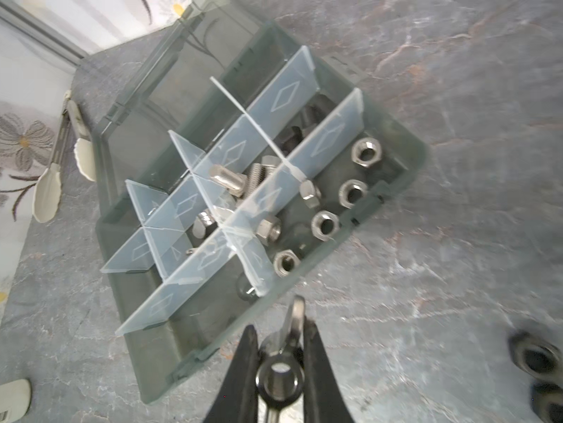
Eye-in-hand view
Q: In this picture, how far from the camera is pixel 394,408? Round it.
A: Maybe 18 centimeters.
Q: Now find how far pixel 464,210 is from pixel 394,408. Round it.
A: Best guess: 15 centimeters.
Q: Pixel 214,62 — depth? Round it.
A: About 32 centimeters.
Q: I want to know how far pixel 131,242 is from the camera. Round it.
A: 24 centimeters.
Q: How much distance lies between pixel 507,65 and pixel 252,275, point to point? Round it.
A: I'd say 25 centimeters.
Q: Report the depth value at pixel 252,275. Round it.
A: Around 18 centimeters.
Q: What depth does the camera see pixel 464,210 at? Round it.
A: 18 centimeters, roughly.
